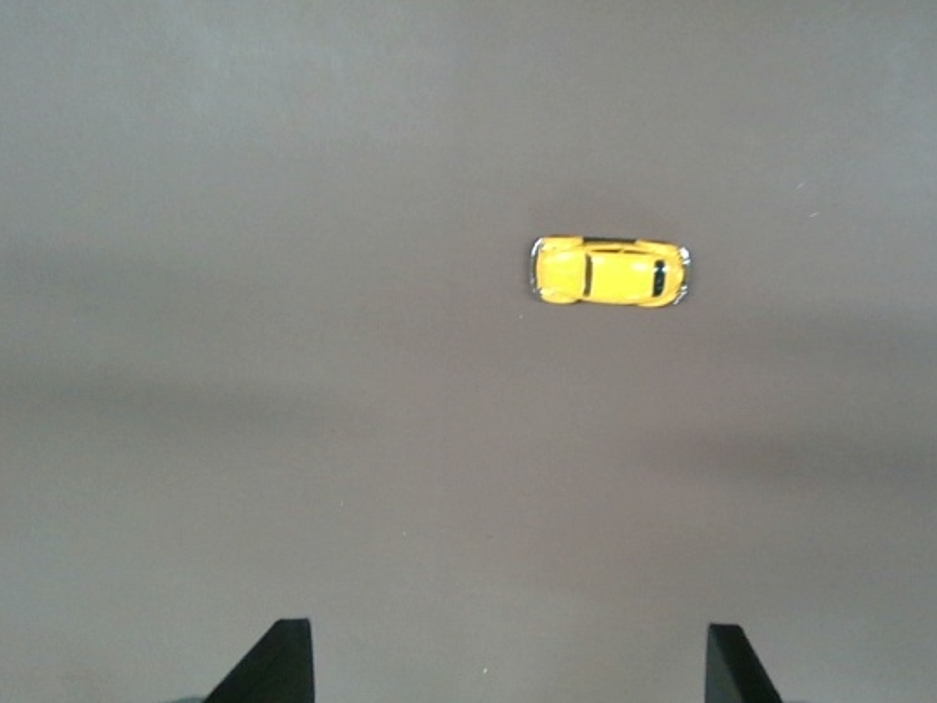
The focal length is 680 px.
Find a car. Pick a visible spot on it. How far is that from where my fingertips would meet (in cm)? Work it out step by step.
Where the fingertips would meet: at (515, 639), depth ≈ 16.4 cm
Car: at (609, 273), depth ≈ 46.4 cm
Ahead = object depth - fingertip depth = 46.4 - 16.4 = 30.0 cm
Right of the fingertips ≈ 4.4 cm
Down from the fingertips ≈ -14.1 cm
Total distance = √(ahead² + right² + down²) = √(30.0² + 4.4² + (-14.1)²) = 33.4 cm
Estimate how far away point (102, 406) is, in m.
0.55
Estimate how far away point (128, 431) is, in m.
0.55
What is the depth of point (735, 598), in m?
0.58
